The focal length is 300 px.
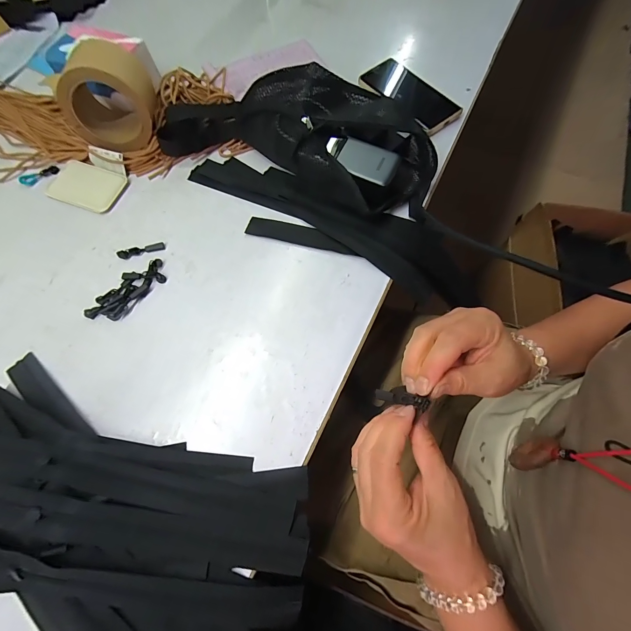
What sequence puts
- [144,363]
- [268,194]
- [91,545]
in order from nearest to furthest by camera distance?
[91,545] → [144,363] → [268,194]

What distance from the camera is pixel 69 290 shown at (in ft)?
1.230

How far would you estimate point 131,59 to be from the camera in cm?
40.3

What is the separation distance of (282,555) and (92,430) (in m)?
0.229

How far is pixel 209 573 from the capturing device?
265mm

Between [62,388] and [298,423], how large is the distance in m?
0.264

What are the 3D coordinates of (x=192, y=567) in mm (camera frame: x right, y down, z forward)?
(-109, 222, 264)

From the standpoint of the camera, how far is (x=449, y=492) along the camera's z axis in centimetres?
21.6

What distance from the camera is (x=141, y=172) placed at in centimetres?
44.1

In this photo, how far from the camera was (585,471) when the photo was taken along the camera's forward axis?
0.632ft

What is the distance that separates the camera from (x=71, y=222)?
0.410 meters

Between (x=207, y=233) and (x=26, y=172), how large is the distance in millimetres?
296

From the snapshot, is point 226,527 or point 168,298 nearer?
point 226,527

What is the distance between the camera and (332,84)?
16.49 inches

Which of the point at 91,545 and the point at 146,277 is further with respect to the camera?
the point at 146,277

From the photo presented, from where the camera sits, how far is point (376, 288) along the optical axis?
0.372 meters

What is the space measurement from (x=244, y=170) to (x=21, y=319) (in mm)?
343

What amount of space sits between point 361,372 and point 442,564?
276 mm

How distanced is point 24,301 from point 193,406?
0.859 ft

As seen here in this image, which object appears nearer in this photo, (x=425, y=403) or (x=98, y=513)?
(x=425, y=403)

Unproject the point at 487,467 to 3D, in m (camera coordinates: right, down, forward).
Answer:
(0.171, 0.151, 0.298)

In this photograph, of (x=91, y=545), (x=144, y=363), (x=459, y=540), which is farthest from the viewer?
(x=144, y=363)

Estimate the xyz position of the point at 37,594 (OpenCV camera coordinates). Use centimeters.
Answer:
(-24.0, 24.0, 25.9)
